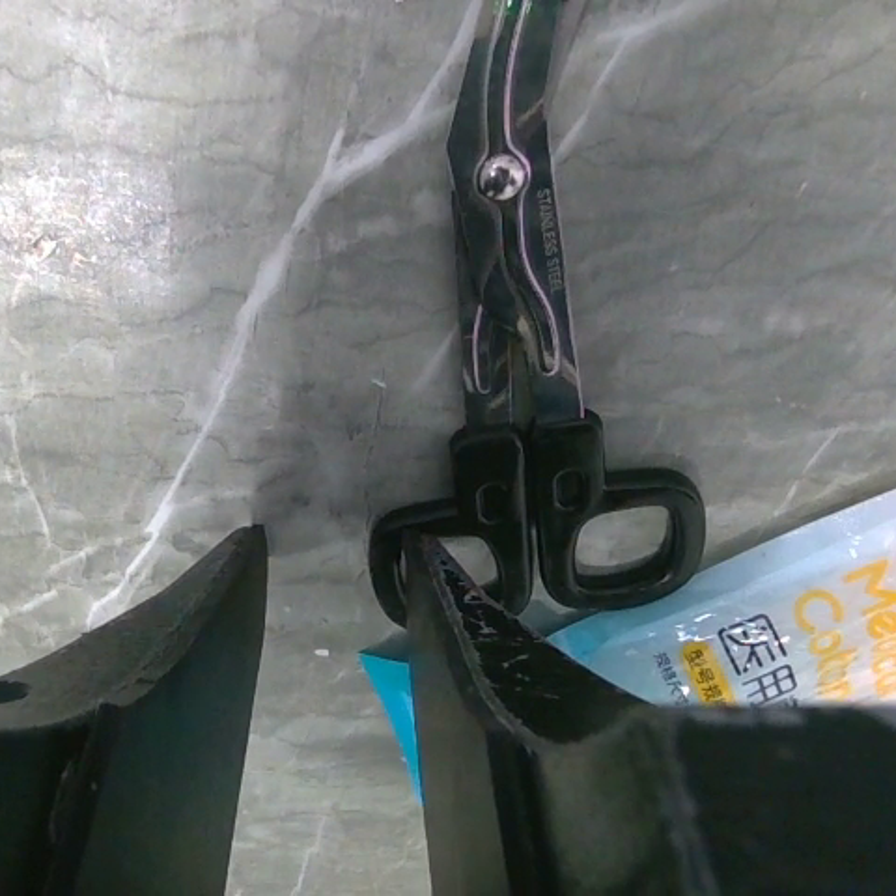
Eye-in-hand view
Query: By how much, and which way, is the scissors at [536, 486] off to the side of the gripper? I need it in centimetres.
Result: right: 3.6 cm
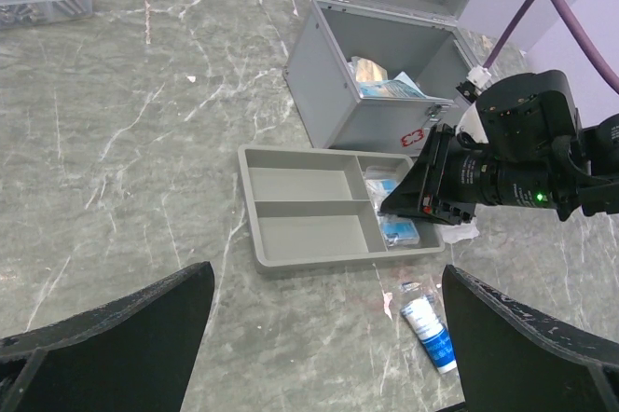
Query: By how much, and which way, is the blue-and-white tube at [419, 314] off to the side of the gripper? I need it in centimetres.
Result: right: 8.8 cm
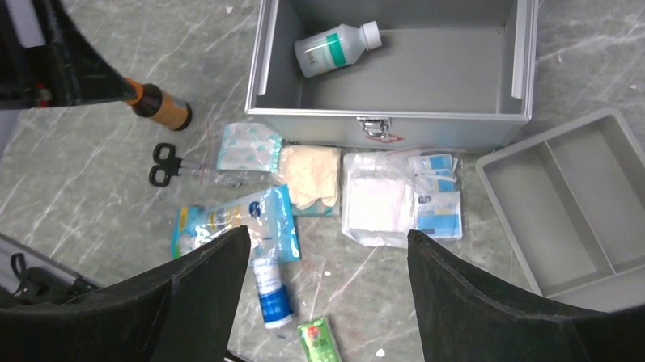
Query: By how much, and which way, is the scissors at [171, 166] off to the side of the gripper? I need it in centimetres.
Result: left: 22.8 cm
